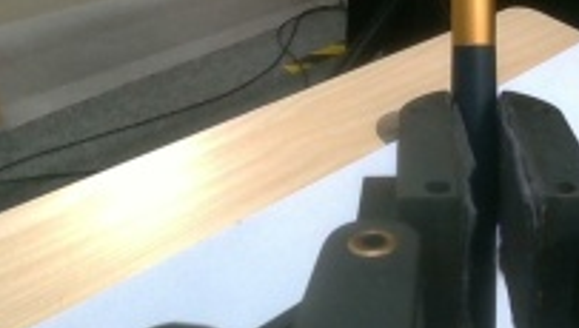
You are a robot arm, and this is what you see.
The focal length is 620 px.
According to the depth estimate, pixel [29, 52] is 1.55 m from the camera.
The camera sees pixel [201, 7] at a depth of 1.84 m.
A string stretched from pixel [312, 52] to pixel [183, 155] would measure 1.47 m.
